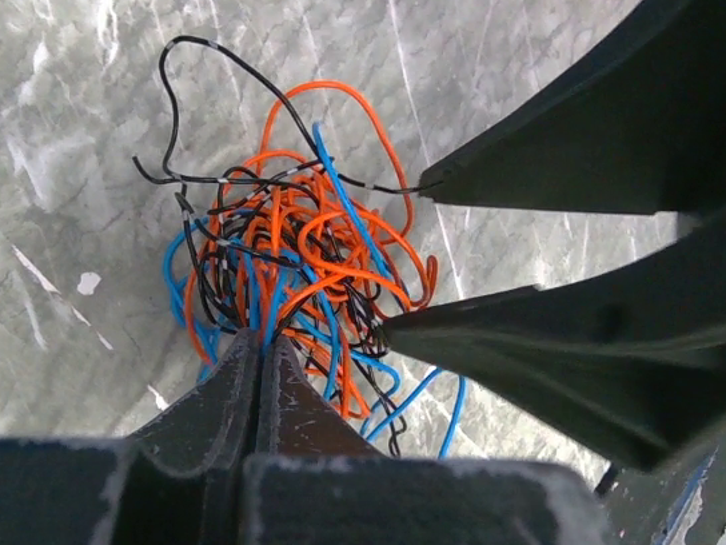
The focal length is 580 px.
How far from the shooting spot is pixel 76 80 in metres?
0.159

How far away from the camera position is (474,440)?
10.39 inches

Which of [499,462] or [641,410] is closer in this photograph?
[499,462]

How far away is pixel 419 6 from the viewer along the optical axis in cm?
23.3

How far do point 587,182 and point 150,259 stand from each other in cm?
13.6

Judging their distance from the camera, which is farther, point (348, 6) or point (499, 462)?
point (348, 6)

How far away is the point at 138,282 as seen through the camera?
0.566 ft

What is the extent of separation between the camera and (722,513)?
1.294ft

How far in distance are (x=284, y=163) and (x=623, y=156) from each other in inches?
4.10

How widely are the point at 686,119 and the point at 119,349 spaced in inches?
6.64

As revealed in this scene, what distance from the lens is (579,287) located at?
124mm

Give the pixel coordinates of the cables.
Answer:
(300,261)

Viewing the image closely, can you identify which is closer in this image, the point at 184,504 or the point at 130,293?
the point at 184,504

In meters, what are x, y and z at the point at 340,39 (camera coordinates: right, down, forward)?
(-0.009, -0.085, 0.212)

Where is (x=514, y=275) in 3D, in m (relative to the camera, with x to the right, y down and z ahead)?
(0.068, 0.002, 0.273)

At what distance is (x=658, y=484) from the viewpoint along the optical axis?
35.4cm

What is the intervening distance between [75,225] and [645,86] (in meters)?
0.156

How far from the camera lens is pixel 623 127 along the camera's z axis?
16.2cm
